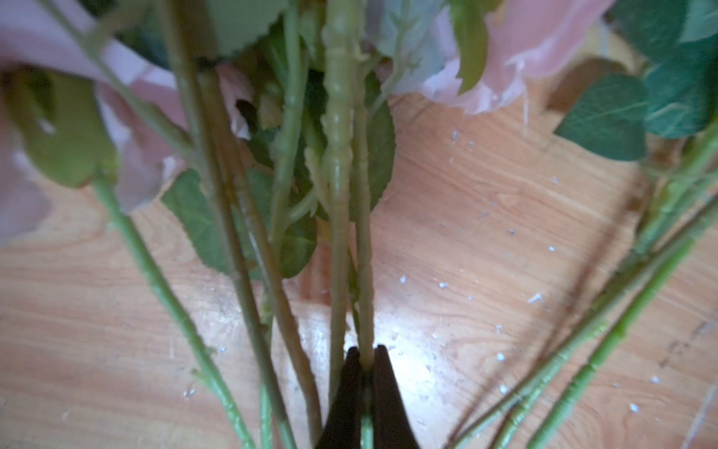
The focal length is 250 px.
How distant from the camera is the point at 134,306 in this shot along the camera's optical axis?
0.334 feet

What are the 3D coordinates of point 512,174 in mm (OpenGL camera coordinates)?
(63, 16, -107)

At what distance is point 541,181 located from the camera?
109 mm

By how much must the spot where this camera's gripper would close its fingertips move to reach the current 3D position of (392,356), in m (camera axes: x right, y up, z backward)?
(0.014, -0.011, -0.024)

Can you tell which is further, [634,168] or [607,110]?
[634,168]

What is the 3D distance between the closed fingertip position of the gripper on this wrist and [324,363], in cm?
2.9

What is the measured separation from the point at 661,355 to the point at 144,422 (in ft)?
0.84

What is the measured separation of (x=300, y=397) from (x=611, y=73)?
179 mm

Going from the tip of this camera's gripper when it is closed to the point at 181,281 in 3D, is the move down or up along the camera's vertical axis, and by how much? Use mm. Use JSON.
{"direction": "up", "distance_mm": 26}

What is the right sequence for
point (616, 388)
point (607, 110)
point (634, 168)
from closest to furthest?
1. point (607, 110)
2. point (634, 168)
3. point (616, 388)

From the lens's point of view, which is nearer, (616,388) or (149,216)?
(149,216)

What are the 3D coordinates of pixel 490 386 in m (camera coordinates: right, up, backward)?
(0.063, -0.080, -0.126)

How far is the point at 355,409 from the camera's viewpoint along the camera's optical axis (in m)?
0.06

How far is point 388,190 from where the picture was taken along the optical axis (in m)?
0.10

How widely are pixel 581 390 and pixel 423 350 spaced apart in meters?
0.09

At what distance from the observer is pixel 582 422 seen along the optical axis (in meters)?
0.14

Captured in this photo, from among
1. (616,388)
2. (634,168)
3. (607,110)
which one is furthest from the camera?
(616,388)

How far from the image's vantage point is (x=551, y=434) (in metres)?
0.13

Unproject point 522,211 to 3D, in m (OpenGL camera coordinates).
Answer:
(0.069, 0.002, -0.110)

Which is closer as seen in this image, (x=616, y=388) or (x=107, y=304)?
(x=107, y=304)

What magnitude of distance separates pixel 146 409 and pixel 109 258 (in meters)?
0.07

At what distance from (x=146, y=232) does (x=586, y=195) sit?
0.605ft

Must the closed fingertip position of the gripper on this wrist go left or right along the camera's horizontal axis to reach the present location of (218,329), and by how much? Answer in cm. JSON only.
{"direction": "left", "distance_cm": 6.2}

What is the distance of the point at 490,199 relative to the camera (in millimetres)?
108

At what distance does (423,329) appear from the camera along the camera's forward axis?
11.6 cm

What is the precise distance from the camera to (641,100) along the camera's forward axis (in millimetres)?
96

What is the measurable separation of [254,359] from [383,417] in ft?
0.25
